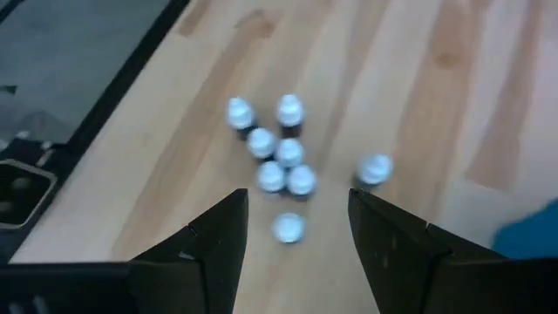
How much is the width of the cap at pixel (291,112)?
The cap at pixel (291,112) has a width of 1.8 cm.
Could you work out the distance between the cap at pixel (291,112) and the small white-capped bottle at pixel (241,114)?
The cap at pixel (291,112) and the small white-capped bottle at pixel (241,114) sit about 3.5 cm from each other.
